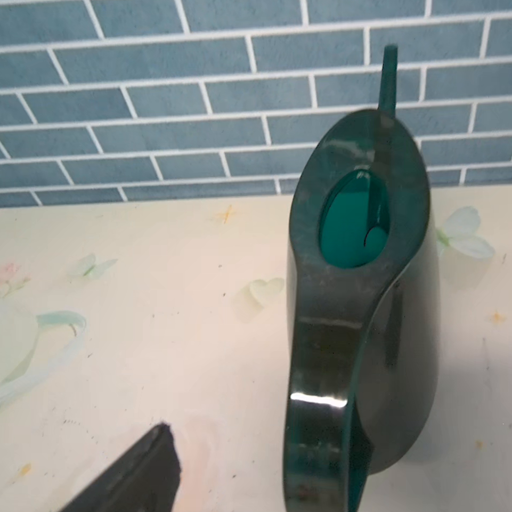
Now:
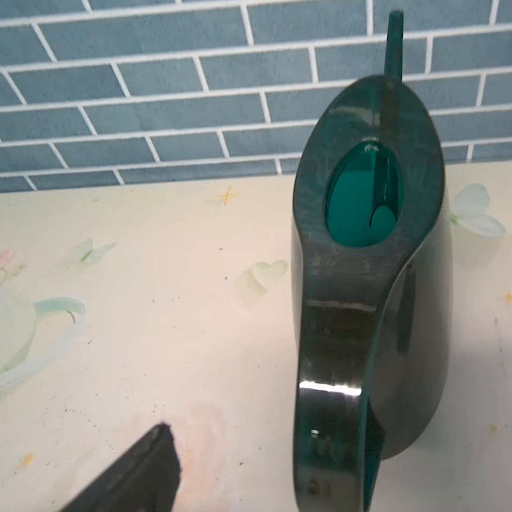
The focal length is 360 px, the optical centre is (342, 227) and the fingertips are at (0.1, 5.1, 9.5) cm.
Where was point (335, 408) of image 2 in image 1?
[322, 418]
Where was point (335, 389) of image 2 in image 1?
[323, 401]
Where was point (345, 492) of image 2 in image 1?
[331, 497]
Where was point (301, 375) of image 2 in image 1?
[292, 387]
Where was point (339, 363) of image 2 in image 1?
[326, 375]
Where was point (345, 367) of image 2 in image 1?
[332, 380]
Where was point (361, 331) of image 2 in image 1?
[348, 346]
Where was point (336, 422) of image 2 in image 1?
[323, 431]
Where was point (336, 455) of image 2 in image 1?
[323, 462]
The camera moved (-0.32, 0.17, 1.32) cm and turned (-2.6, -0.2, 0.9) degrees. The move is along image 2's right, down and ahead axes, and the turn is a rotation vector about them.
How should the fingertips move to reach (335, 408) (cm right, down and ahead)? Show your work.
Match in image 1: (322, 418)
Lens distortion: small, but non-square pixels can throw off triangulation
Depth: about 11.2 cm
Right of the camera: about -0.2 cm
Down from the camera: about 5.2 cm
Offset = (right, down, depth) - fingertips = (-0.2, 5.2, 11.2) - (0.1, 5.1, 9.5) = (-0.3, 0.1, 1.7) cm
Between the fingers? maybe
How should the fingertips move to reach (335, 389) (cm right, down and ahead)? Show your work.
Match in image 1: (323, 401)
Lens distortion: small, but non-square pixels can throw off triangulation
Depth: about 11.3 cm
Right of the camera: about -0.2 cm
Down from the camera: about 4.7 cm
Offset = (right, down, depth) - fingertips = (-0.2, 4.7, 11.3) - (0.1, 5.1, 9.5) = (-0.3, -0.4, 1.8) cm
Between the fingers? no
